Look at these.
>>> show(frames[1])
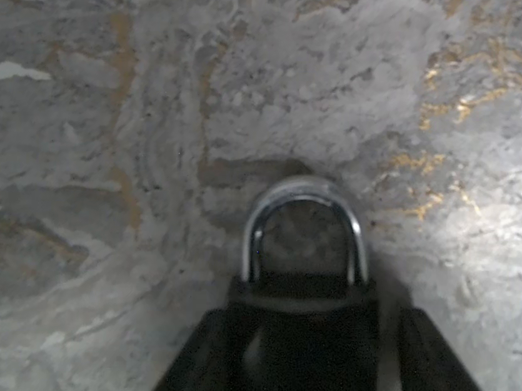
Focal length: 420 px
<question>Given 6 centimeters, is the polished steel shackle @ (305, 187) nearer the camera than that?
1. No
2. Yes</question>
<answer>1</answer>
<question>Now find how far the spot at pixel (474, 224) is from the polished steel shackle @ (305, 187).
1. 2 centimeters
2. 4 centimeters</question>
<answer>2</answer>
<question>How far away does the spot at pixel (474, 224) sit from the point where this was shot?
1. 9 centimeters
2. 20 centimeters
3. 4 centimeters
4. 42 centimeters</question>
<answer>1</answer>
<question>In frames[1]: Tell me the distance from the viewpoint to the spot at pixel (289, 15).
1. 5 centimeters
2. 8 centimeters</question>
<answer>2</answer>
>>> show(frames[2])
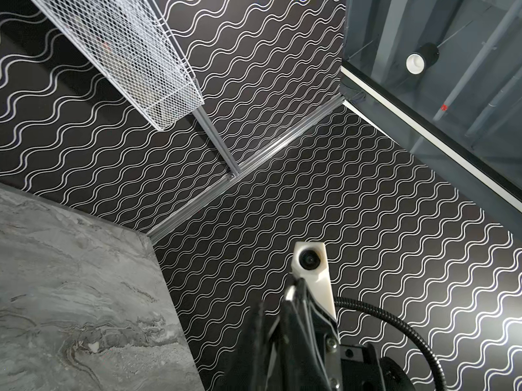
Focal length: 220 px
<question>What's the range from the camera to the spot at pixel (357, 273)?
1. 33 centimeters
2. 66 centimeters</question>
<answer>2</answer>
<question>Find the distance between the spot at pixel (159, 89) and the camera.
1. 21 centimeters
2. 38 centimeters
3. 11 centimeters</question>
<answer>2</answer>
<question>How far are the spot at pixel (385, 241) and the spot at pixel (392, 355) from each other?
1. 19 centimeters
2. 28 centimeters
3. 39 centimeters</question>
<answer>2</answer>
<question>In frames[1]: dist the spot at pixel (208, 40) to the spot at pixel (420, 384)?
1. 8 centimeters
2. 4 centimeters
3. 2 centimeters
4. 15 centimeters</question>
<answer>1</answer>
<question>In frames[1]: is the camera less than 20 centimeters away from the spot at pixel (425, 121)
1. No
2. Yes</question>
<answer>2</answer>
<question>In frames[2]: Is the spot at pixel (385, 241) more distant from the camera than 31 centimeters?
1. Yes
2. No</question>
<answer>1</answer>
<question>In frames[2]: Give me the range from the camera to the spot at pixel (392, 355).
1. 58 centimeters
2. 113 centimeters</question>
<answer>1</answer>
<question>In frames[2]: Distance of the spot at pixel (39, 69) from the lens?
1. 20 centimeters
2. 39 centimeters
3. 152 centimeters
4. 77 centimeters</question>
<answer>2</answer>
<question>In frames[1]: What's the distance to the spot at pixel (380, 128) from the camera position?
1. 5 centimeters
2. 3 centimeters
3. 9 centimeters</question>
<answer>3</answer>
